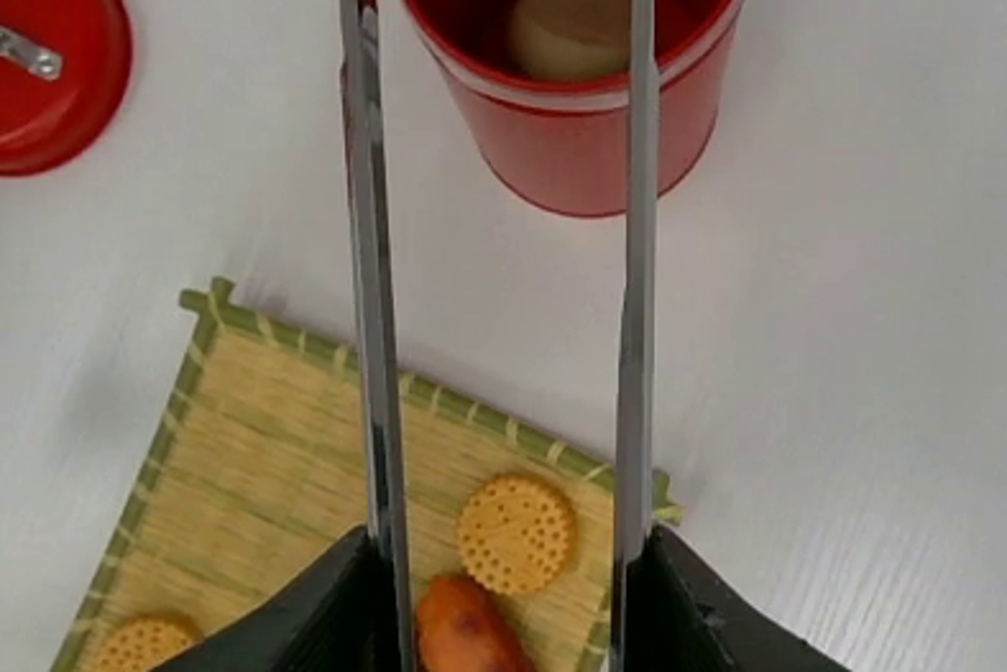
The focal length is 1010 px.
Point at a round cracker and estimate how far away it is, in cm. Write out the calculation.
Pixel: (517, 522)
Endpoints: (458, 535), (576, 535)
Apparent span = 576 - 458 = 118 px
Real span ≈ 4.8 cm
Distance from the camera = focal length * real span / apparent span = 1010 * 4.8 / 118 = 41.1 cm
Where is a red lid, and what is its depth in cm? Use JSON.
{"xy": [6, 42], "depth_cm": 41.8}
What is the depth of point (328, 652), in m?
0.104
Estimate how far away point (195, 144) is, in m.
0.444
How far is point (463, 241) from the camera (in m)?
0.429
